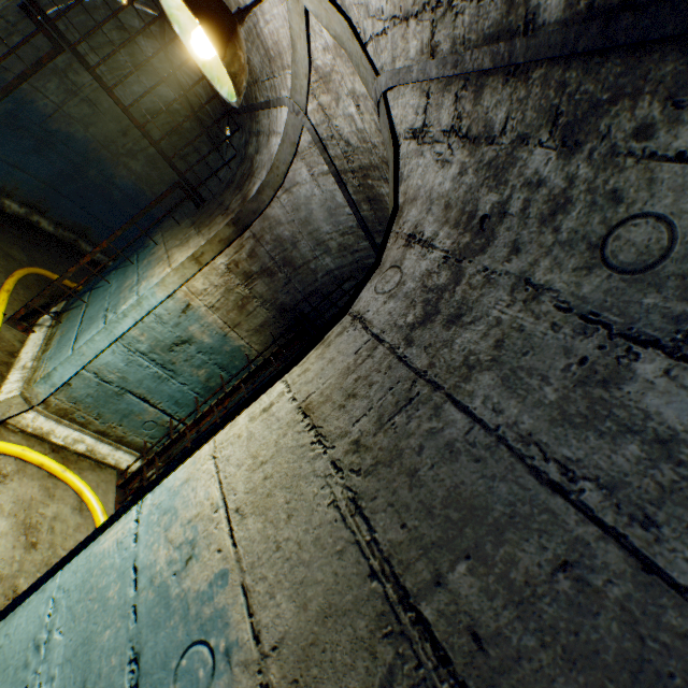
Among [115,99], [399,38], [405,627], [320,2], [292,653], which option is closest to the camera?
[405,627]

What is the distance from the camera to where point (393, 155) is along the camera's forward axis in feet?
4.34

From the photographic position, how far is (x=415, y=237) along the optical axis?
3.82 feet

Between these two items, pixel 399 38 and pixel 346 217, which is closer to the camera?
pixel 399 38

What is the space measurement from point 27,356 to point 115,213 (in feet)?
13.2

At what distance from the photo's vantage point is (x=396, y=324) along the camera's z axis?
3.50 ft

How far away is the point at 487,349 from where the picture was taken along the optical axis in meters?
0.84

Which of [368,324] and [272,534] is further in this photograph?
[368,324]

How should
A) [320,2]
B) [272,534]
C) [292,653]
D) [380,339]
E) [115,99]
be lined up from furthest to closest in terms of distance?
1. [115,99]
2. [320,2]
3. [380,339]
4. [272,534]
5. [292,653]

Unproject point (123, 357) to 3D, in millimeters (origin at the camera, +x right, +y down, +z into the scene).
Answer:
(-1750, 106, 2725)

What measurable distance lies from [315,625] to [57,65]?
5.46 metres

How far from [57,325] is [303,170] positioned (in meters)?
2.98

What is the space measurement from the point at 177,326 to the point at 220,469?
204 centimetres

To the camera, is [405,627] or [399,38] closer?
[405,627]

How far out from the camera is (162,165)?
5969 millimetres

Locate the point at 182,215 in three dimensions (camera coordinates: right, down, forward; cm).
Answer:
(-176, -140, 375)

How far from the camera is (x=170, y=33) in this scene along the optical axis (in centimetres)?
338

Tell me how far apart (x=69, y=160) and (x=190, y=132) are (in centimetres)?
180

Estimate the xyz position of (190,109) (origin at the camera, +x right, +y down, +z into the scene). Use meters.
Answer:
(-2.29, -3.51, 5.14)

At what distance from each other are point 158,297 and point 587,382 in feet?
9.16

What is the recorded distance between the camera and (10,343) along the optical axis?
310 centimetres

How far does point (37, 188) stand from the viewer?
495 cm

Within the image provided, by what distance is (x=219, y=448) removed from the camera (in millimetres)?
1158
